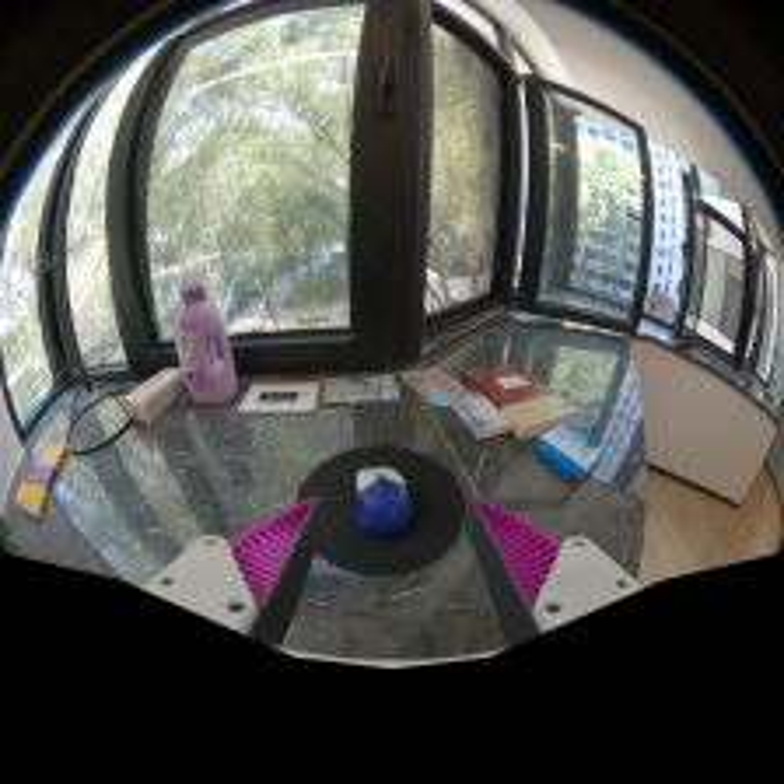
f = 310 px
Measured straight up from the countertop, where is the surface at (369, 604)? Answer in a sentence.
Measured up from the countertop, the surface at (369, 604) is at 0.0 centimetres.
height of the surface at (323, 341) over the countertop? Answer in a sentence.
The surface at (323, 341) is 8.0 centimetres above the countertop.
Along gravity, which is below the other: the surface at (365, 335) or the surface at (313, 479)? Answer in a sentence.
The one that's lower is the surface at (313, 479).
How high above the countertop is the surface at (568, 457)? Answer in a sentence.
The surface at (568, 457) is 2.4 centimetres above the countertop.
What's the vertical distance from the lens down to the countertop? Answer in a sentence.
The lens's height over the countertop is 32.0 centimetres.
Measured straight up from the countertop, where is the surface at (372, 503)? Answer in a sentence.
The surface at (372, 503) is 3.7 centimetres above the countertop.
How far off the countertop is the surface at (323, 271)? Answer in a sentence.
Measured up from the countertop, the surface at (323, 271) is at 22.3 centimetres.
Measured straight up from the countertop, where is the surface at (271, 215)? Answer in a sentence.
Measured up from the countertop, the surface at (271, 215) is at 35.8 centimetres.
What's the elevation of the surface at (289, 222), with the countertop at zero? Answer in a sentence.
Measured up from the countertop, the surface at (289, 222) is at 33.9 centimetres.
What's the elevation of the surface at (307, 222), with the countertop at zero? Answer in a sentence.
Measured up from the countertop, the surface at (307, 222) is at 33.5 centimetres.
